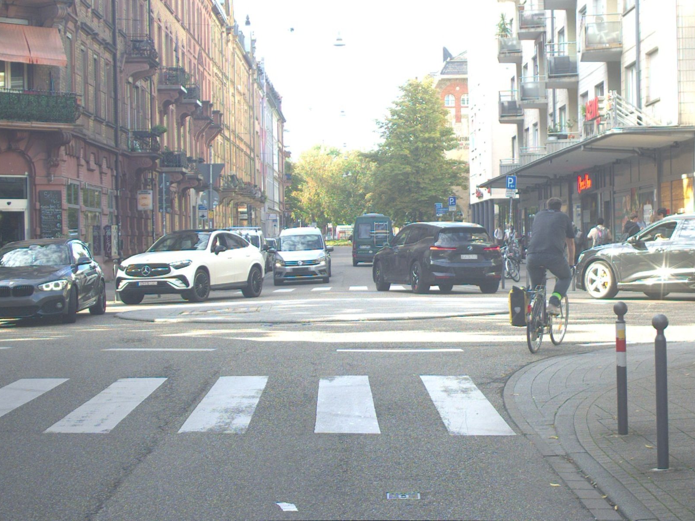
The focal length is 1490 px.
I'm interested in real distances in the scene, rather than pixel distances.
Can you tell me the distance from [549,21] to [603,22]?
35.5 ft

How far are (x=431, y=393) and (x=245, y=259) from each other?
816 inches

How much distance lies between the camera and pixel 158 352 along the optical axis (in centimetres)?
1810

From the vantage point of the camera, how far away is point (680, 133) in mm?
34704

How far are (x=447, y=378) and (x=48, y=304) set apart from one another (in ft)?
36.6

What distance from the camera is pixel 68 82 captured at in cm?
4192

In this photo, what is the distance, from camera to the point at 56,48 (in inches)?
1611

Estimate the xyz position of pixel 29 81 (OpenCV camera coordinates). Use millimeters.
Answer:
(-8942, -5012, 41998)

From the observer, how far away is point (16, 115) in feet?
131

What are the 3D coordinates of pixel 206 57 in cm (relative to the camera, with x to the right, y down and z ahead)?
(-748, -1064, 7873)

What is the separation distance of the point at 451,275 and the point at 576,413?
69.6 feet

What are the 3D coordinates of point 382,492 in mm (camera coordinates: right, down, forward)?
(206, 1348, 8709)

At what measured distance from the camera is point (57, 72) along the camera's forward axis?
137 ft

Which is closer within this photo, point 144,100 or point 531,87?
point 144,100

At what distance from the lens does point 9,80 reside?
136 feet

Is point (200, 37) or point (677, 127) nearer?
point (677, 127)

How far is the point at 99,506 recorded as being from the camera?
835 centimetres

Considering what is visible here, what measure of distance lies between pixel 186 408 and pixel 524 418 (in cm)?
283

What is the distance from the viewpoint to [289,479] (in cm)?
913

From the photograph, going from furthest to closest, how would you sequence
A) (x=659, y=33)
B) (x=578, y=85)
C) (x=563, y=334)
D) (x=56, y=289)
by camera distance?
(x=578, y=85) → (x=659, y=33) → (x=56, y=289) → (x=563, y=334)

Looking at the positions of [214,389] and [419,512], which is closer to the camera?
[419,512]

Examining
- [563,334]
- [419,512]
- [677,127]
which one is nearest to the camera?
[419,512]

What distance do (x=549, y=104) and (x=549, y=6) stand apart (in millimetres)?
4101
